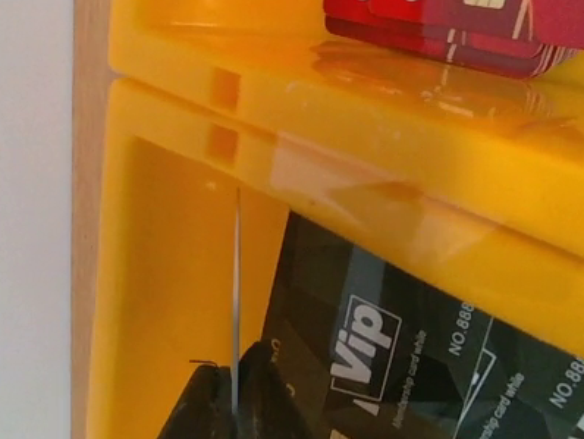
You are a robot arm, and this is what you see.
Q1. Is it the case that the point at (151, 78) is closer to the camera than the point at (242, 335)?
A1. Yes.

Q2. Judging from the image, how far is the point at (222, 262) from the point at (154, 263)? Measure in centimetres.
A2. 2.2 cm.

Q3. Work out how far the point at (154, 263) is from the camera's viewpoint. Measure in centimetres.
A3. 13.2 cm.

